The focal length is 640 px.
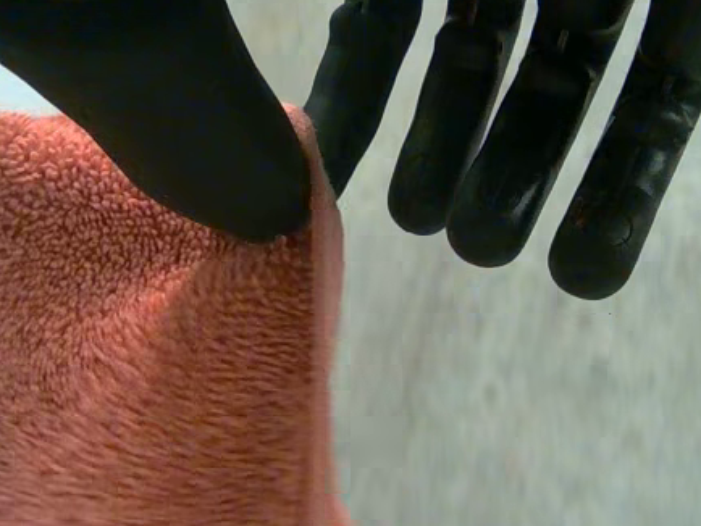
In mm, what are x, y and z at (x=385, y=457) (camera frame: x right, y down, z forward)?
(36, 197, 639)

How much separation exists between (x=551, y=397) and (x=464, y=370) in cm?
9.0

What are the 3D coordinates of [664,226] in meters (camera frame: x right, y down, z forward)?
(0.300, -0.035, 0.587)

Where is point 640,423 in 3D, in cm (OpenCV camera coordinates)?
(25.9, 14.4, 54.7)

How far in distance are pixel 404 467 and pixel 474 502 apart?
3.04 inches

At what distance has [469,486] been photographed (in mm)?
595

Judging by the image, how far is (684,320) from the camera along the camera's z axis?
1.823ft

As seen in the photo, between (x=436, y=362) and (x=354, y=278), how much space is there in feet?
0.46

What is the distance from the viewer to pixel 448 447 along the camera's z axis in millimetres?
614

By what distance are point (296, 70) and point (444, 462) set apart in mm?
543

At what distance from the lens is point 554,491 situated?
1.840ft

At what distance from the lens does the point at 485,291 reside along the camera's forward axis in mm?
646

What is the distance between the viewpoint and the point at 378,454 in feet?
2.11

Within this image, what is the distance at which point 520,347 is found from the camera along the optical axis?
2.012ft

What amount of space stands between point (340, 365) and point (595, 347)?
0.27 m

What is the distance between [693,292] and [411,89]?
38.6 cm

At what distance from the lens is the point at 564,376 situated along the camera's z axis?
23.11 inches

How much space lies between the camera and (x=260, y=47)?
90.7cm
